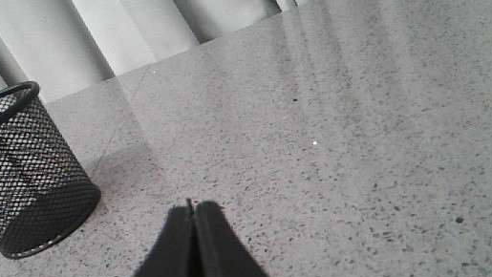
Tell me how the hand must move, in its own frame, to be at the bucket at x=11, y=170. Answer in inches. left 4.5 inches, down 2.7 inches and forward 6.7 inches
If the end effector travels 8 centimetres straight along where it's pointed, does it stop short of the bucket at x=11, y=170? yes
